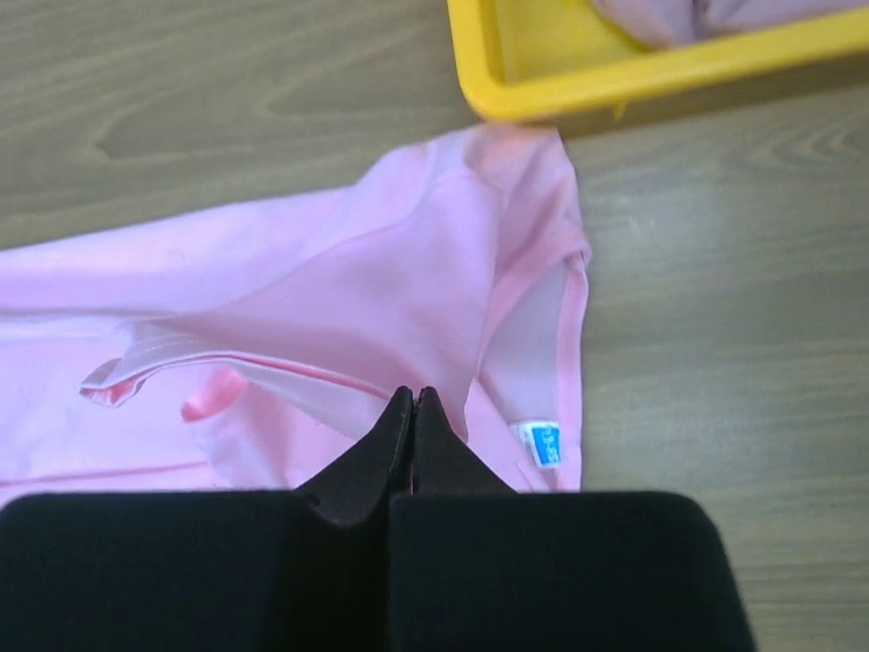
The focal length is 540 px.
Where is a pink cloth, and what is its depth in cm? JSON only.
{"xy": [234, 387], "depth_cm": 29.5}
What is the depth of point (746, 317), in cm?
25.1
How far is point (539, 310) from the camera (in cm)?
26.8
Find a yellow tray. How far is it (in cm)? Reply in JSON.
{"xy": [535, 60], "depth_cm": 25.1}
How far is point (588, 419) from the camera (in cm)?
27.1
